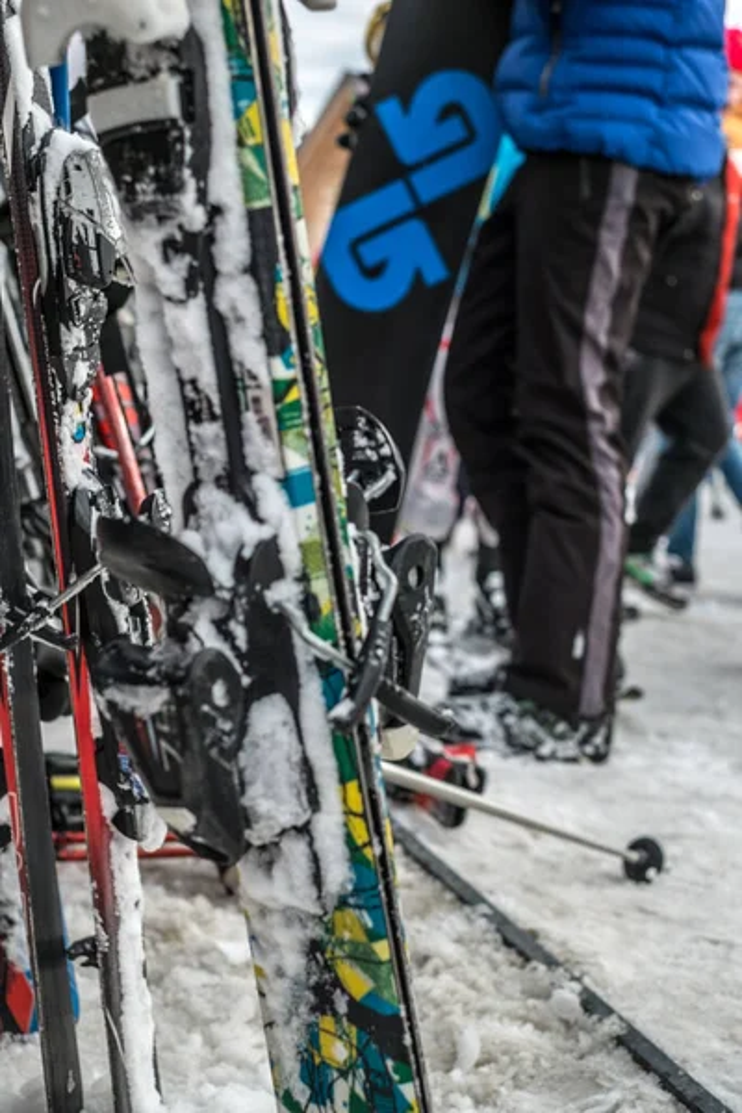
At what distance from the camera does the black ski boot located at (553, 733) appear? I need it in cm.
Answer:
It's 308.9 centimeters away.
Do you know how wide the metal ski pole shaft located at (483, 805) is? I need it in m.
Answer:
0.016 meters or so.
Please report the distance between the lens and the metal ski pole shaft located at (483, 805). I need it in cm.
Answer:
The camera is 247.5 centimeters from the metal ski pole shaft located at (483, 805).
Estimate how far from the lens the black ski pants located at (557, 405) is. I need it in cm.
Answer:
I'd say 304.2 centimeters.
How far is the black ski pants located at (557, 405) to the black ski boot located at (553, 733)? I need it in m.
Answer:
About 0.571 meters, straight-line.
